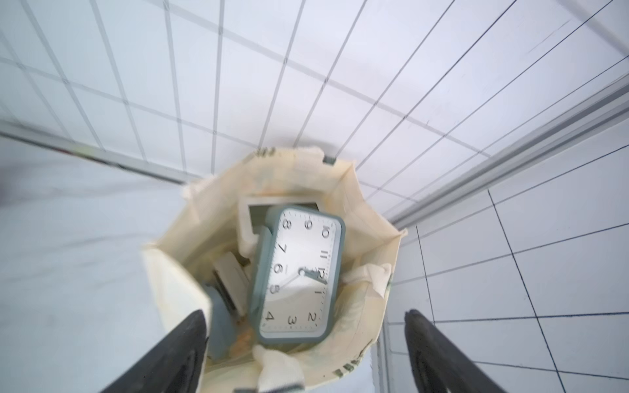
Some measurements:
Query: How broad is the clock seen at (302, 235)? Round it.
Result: It measures about 10 cm.
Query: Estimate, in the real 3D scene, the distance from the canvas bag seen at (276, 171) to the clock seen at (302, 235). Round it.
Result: 9 cm or so.
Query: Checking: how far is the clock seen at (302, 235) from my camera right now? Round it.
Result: I'd estimate 27 cm.
